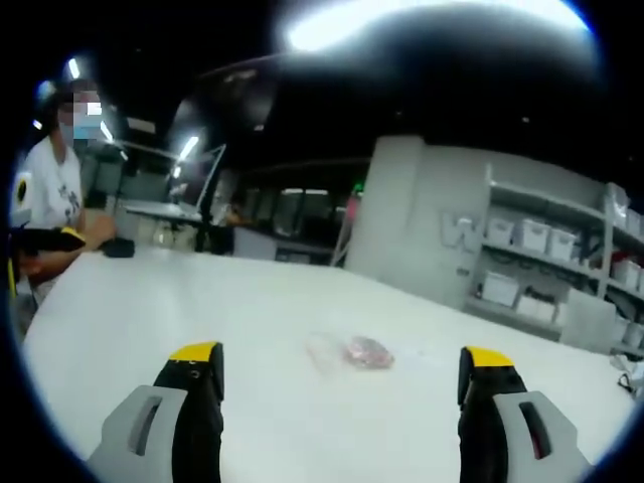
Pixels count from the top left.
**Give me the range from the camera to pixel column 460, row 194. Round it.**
226 cm

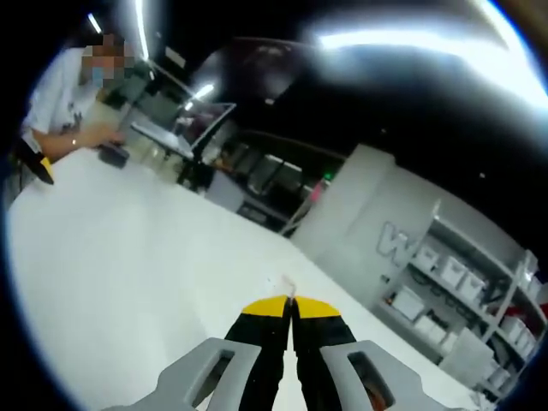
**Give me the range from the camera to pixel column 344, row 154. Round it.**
307 cm

